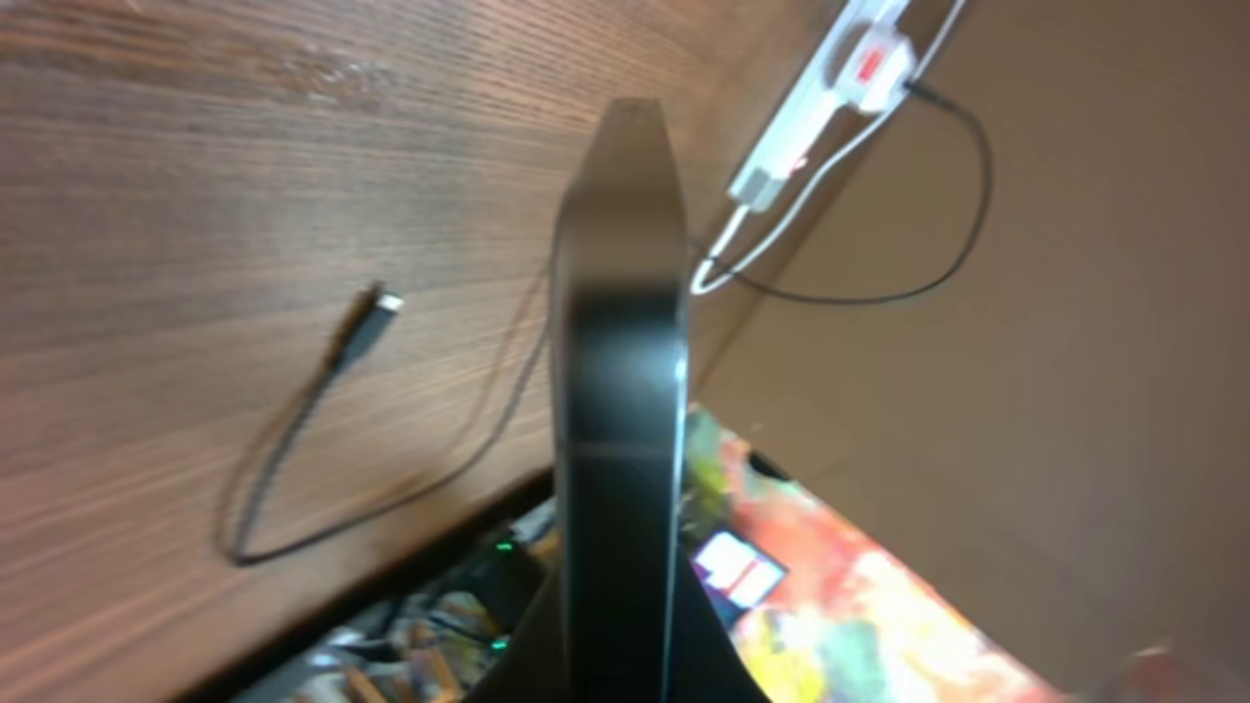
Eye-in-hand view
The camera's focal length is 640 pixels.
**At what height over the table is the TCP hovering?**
Roughly 5.9in.

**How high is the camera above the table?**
Roughly 6.2in.

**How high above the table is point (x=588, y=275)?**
Roughly 5.4in.

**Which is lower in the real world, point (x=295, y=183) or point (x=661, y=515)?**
Point (x=295, y=183).

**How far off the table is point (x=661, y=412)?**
Roughly 5.8in.

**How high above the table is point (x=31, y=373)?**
Roughly 0.0in.

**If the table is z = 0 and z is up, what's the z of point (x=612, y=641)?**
Roughly 6.1in.

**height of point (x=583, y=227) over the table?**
Roughly 5.2in.

